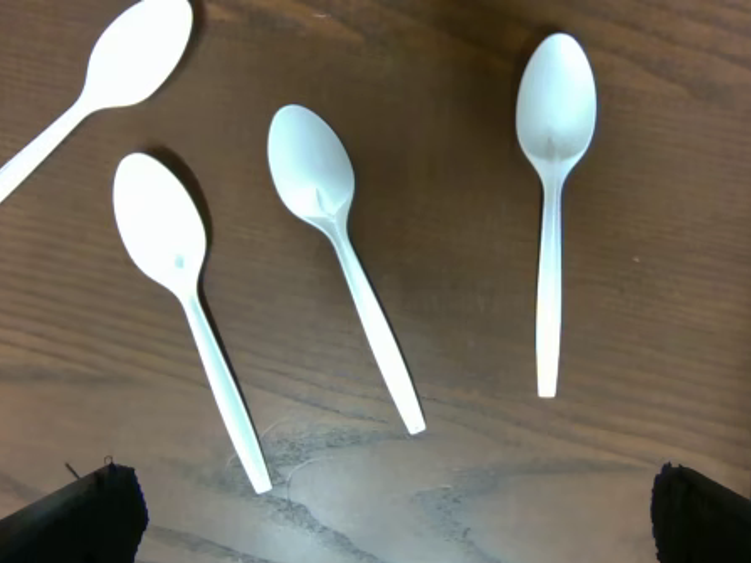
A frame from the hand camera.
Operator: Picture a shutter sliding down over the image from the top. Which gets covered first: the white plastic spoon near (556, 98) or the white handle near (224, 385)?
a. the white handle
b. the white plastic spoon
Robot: b. the white plastic spoon
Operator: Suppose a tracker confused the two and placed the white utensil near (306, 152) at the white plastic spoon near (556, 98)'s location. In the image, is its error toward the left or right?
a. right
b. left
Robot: a. right
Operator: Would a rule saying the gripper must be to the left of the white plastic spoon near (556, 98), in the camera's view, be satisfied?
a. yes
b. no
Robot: a. yes
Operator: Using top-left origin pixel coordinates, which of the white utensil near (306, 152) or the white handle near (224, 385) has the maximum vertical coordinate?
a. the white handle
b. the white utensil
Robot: a. the white handle
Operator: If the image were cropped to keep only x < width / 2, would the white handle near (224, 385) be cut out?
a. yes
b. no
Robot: b. no
